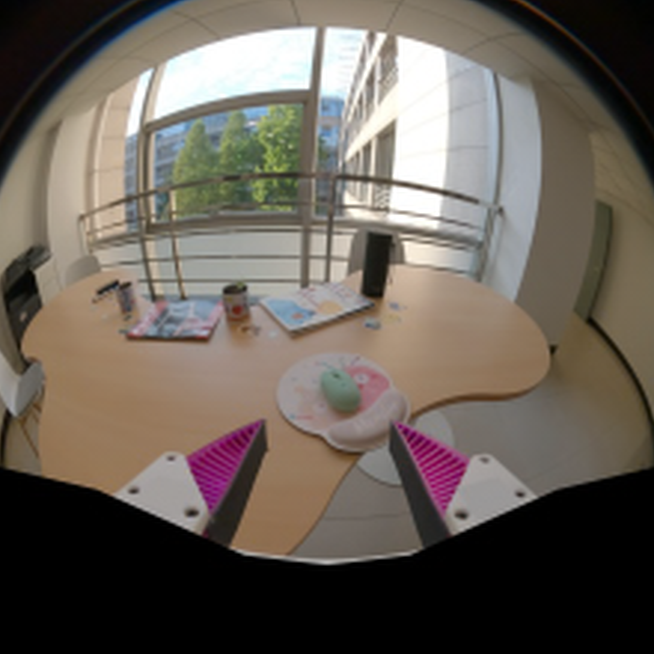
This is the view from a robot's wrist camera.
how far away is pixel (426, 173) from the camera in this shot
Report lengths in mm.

1798 mm.

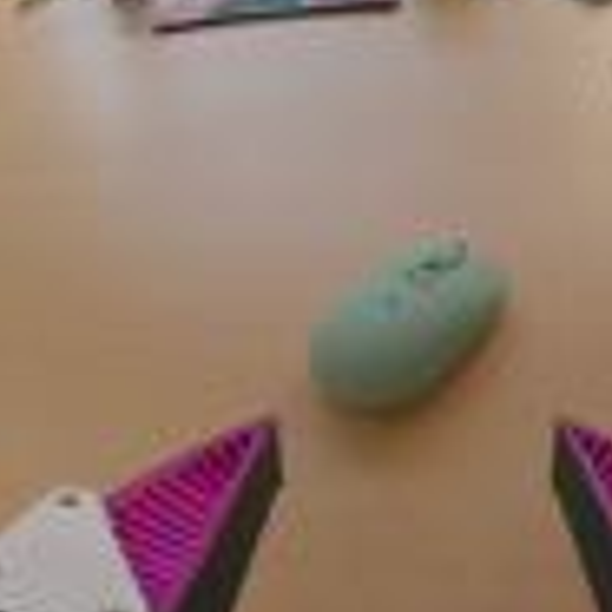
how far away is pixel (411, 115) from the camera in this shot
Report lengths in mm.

386 mm.

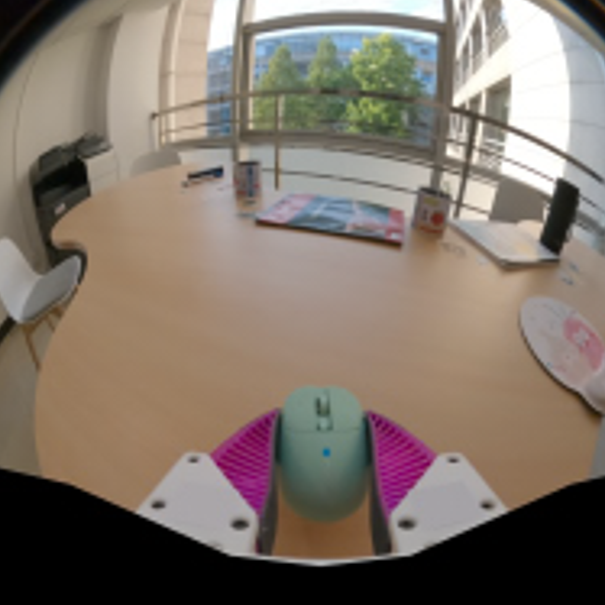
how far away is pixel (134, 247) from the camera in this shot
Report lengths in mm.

475 mm.

